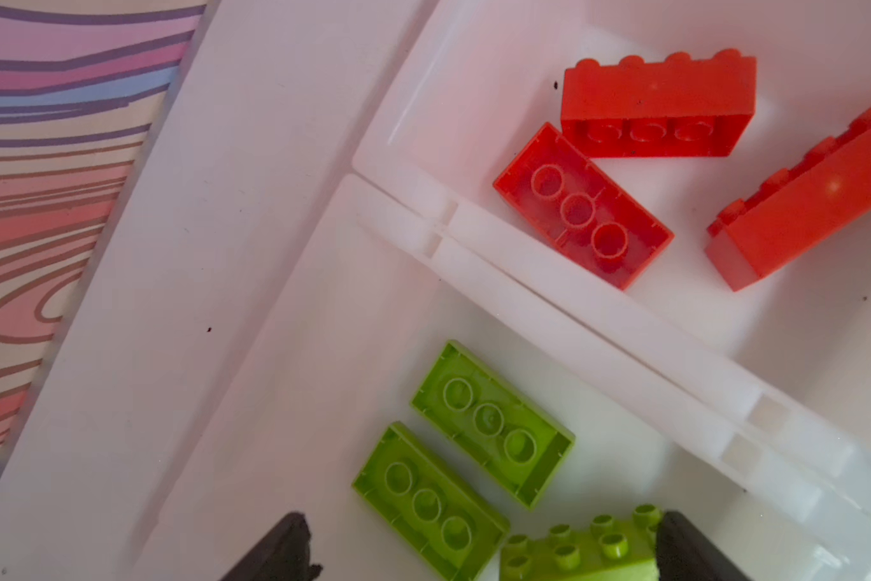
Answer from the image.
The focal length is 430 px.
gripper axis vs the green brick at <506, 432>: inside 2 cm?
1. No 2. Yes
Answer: 1
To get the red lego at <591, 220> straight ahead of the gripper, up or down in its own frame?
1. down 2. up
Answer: 2
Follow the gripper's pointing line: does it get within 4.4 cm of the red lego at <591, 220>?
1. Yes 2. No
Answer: 2
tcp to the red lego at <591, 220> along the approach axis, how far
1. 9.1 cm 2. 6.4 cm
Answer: 1
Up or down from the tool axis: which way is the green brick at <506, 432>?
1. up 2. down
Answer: 2
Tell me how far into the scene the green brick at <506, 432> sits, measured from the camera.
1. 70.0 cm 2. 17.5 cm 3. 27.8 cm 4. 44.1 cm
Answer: 2
